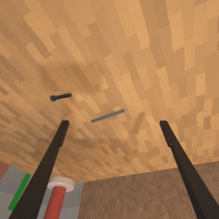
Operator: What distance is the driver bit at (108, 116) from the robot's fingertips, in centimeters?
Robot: ~6 cm.
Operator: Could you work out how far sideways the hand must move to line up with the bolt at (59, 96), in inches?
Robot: Left: 3 in.
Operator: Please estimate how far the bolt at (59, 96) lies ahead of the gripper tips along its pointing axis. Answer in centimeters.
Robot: ~5 cm.
